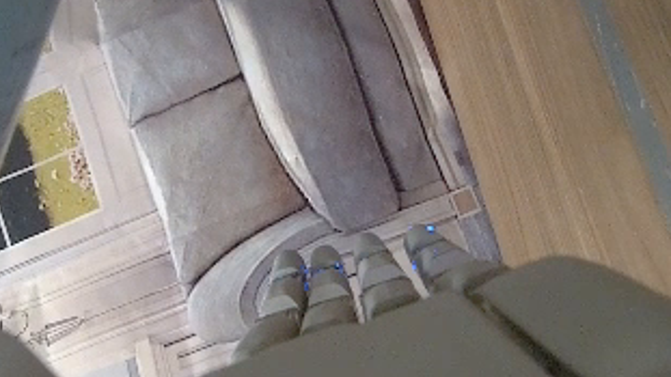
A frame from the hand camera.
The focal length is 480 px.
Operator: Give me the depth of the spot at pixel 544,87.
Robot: 14.3 inches
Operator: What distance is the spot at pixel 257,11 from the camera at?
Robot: 23.0 inches
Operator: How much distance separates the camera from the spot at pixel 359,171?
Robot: 22.3 inches
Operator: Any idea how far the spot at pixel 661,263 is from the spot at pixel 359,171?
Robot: 12.4 inches
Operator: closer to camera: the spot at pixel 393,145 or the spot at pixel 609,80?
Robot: the spot at pixel 609,80
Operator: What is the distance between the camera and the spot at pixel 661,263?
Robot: 11.5 inches
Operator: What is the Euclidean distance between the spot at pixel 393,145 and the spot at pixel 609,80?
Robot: 11.5 inches
